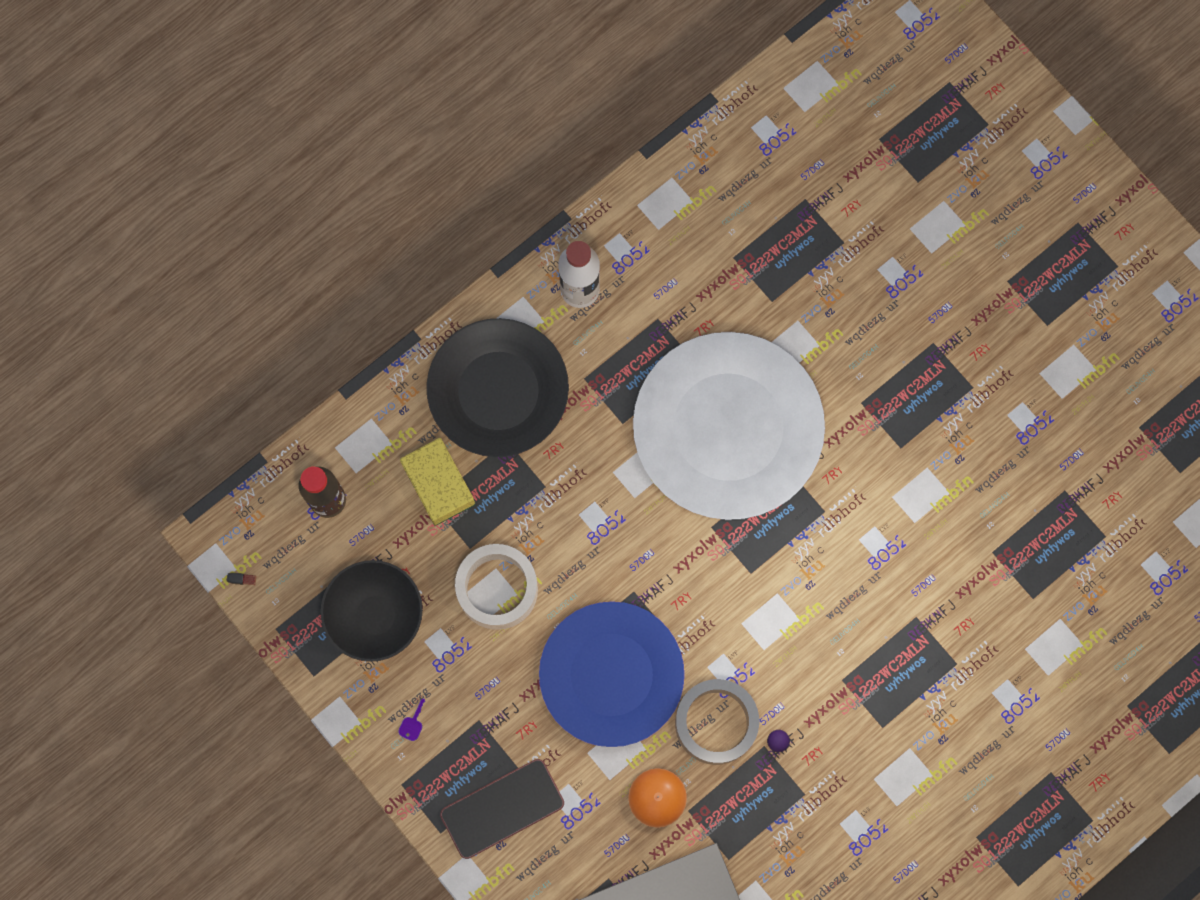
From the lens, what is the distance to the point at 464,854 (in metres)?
2.67

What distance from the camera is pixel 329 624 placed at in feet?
8.85

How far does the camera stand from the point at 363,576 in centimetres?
272.0

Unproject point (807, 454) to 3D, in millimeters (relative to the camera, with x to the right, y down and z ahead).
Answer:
(261, 6, 2757)

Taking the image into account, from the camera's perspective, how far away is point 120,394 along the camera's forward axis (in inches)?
138.32

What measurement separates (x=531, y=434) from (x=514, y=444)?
0.03 m

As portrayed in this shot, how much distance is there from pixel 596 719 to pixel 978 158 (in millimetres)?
878

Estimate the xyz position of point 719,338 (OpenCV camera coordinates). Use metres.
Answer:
(0.152, -0.142, 2.786)

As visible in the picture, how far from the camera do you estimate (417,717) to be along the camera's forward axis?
2.71 m

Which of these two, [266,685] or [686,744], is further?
[266,685]

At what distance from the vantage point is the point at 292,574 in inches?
107.91

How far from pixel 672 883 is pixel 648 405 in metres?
0.59

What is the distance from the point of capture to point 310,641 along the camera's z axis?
8.938 ft

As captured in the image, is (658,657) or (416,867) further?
(416,867)

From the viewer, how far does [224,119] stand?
3605 mm

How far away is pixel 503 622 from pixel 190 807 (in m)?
0.94

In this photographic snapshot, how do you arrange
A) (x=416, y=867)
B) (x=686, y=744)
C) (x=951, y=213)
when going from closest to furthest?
(x=686, y=744), (x=951, y=213), (x=416, y=867)
